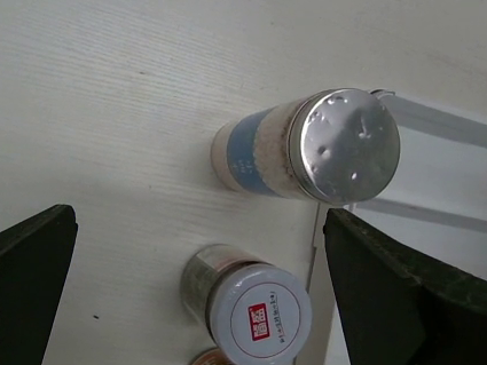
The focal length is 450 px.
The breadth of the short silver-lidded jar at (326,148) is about 0.05 m.
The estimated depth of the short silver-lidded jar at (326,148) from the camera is 0.21 m.
